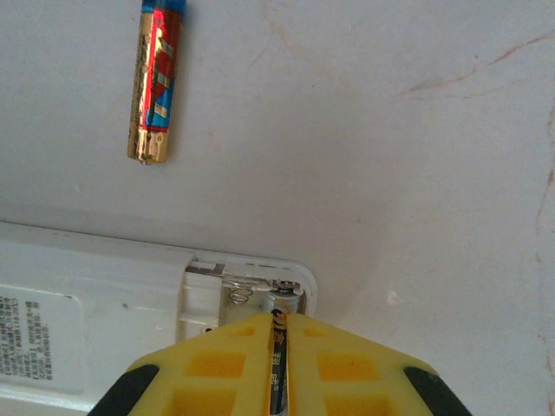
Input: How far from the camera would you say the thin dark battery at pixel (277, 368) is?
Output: About 9.4 centimetres
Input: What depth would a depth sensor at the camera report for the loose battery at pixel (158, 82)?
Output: About 8.6 centimetres
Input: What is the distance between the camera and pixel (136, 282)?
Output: About 8.8 centimetres
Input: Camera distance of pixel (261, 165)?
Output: About 9.6 centimetres
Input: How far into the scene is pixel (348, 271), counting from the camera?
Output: About 10.1 centimetres
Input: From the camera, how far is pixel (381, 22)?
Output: About 8.5 centimetres
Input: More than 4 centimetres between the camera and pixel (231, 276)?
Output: Yes
